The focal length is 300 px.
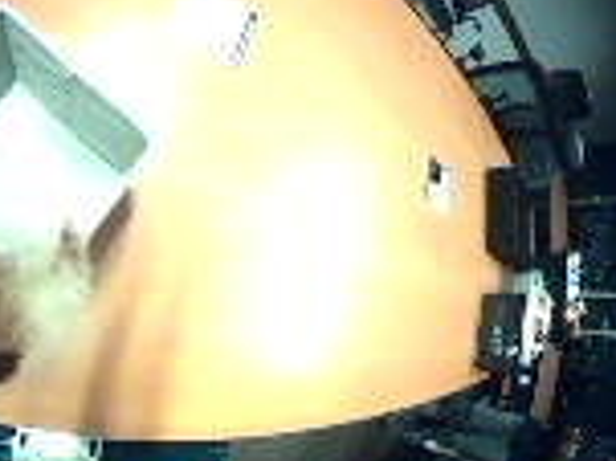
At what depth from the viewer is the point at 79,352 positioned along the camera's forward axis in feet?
1.019

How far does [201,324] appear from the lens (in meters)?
0.430

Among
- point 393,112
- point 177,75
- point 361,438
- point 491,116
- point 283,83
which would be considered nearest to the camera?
point 177,75

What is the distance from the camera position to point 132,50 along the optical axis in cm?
37.9

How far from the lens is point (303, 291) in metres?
0.568

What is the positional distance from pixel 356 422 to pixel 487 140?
72.24 inches

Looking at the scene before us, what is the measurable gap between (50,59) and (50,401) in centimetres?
41.3

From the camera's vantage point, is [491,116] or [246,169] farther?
[491,116]

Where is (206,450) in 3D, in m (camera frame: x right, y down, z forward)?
(-0.176, 0.396, 0.441)

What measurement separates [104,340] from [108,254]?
11.8 centimetres

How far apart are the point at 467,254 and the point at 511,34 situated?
277.5 cm

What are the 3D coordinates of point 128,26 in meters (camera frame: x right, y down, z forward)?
(-0.271, -0.329, 0.373)

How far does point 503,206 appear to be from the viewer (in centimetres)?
123.7

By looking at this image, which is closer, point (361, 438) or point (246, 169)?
point (246, 169)

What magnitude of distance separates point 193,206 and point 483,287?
128.3cm

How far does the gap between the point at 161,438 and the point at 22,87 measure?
1.802ft

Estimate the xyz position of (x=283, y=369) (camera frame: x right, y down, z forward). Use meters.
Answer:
(-0.042, 0.256, 0.525)

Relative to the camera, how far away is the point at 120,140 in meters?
0.283

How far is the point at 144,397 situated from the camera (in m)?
0.360

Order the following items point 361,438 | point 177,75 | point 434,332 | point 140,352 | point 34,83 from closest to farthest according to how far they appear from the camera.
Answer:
point 34,83 < point 140,352 < point 177,75 < point 434,332 < point 361,438

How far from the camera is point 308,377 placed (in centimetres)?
56.2

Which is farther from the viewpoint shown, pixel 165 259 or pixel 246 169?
pixel 246 169

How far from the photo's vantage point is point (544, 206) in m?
3.026
